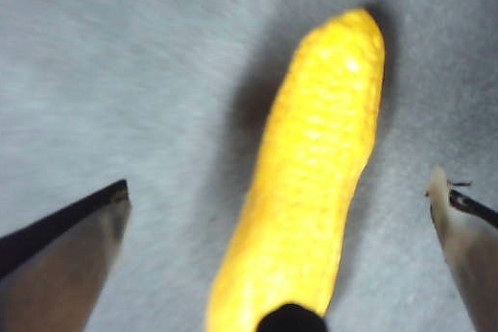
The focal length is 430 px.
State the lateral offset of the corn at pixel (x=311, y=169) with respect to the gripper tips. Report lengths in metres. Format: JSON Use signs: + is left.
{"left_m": -0.009}
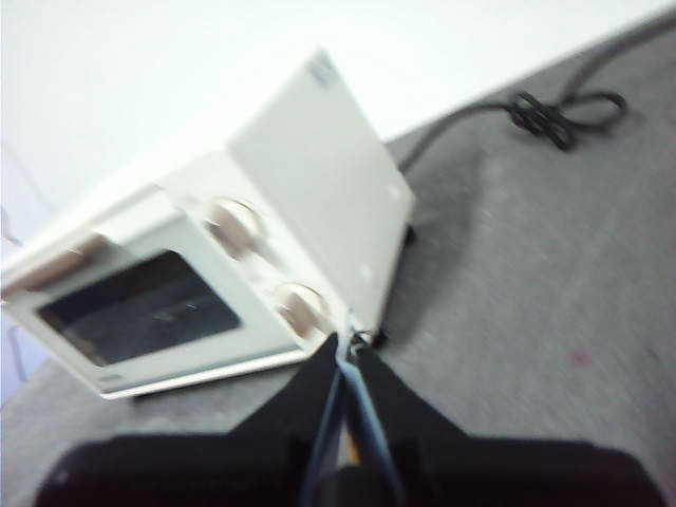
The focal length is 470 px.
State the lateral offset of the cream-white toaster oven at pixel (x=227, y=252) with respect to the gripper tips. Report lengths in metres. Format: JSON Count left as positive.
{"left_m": 0.076}
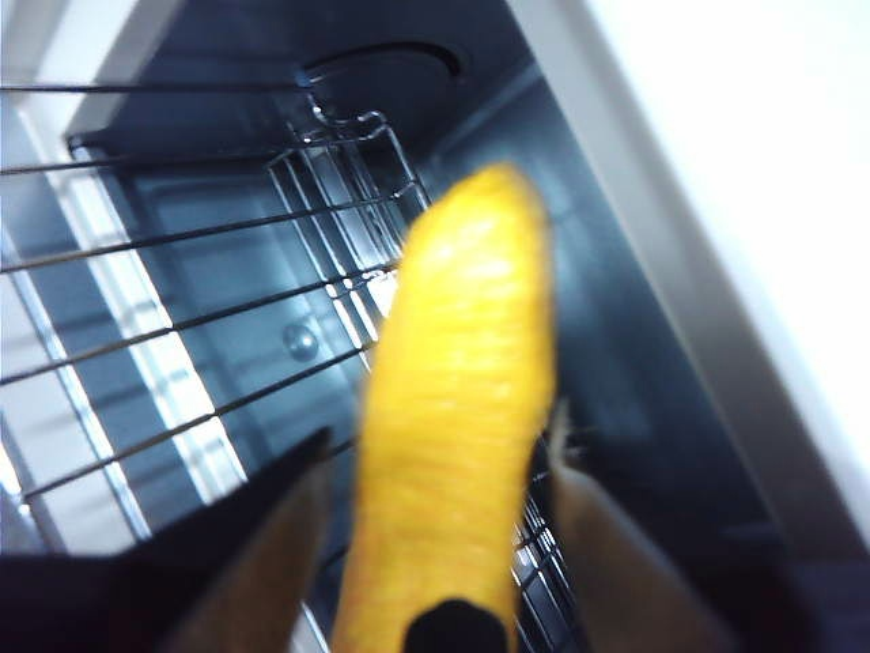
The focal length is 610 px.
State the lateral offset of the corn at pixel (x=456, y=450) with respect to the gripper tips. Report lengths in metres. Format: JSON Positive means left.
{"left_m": -0.002}
